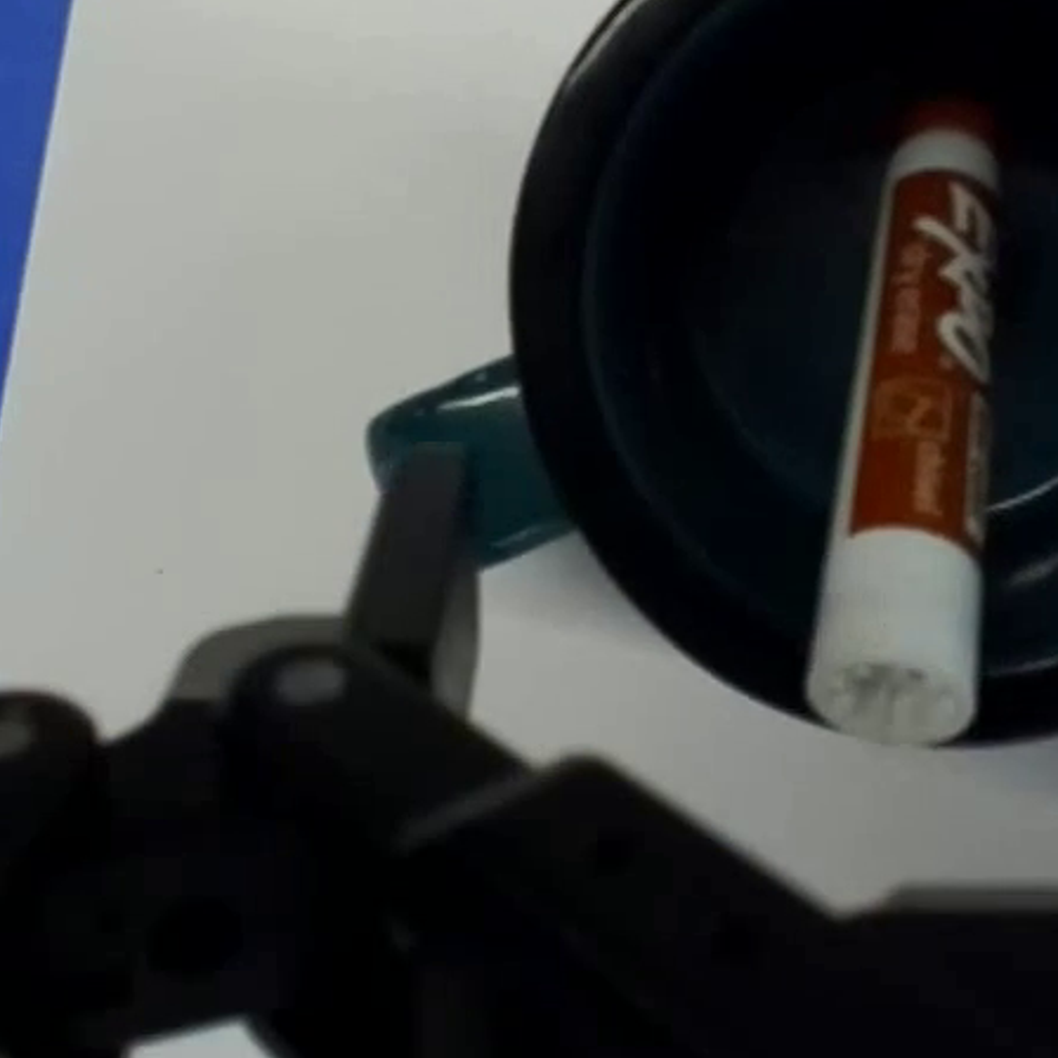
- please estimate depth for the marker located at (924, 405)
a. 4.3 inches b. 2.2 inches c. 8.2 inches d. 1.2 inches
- c
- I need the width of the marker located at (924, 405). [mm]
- 17 millimeters
